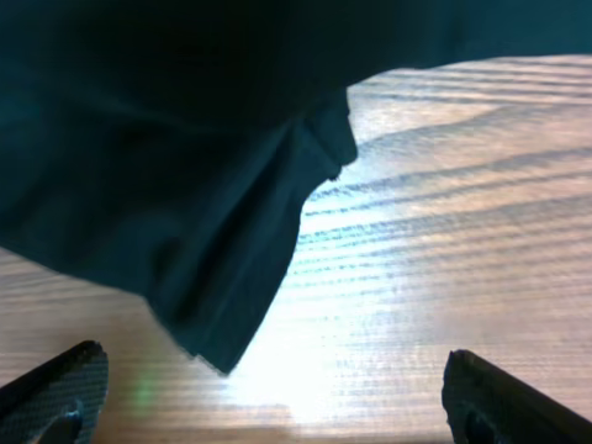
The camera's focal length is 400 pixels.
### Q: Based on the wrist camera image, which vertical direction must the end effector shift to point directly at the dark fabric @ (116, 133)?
up

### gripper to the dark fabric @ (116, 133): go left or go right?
left

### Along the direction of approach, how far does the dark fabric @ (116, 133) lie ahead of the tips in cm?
7.3 cm

